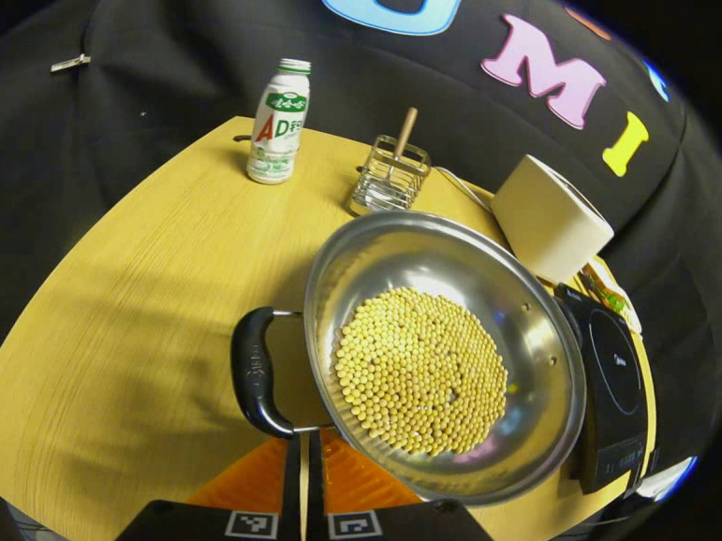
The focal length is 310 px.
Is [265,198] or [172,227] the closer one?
[172,227]

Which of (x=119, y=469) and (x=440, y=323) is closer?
(x=119, y=469)

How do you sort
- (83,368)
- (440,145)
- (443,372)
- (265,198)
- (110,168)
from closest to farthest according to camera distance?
(83,368), (443,372), (265,198), (110,168), (440,145)

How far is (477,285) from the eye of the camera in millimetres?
317

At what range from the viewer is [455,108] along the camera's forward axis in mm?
623

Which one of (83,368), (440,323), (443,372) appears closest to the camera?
(83,368)

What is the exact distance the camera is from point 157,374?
0.530 feet

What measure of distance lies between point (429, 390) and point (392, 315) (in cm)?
8.2

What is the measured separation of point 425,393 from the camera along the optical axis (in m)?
0.23

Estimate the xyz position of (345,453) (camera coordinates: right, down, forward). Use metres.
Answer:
(-0.004, 0.088, 0.108)

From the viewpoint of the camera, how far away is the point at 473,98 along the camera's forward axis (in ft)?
1.95

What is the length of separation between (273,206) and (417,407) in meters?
0.29

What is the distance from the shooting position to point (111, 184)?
50.4 cm

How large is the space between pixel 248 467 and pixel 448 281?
0.27m

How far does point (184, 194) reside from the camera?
30.5 centimetres

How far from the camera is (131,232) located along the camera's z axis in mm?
236

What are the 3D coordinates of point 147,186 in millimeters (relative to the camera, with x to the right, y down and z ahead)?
(-253, -126, 291)

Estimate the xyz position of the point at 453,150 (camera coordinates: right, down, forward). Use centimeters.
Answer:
(25.7, -36.4, 72.3)

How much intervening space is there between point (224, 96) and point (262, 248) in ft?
1.73

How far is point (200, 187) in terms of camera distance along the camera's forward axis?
0.32m

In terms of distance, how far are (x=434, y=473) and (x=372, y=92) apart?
0.78 metres

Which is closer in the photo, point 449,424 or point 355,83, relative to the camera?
point 449,424

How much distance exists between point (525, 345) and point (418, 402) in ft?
0.51
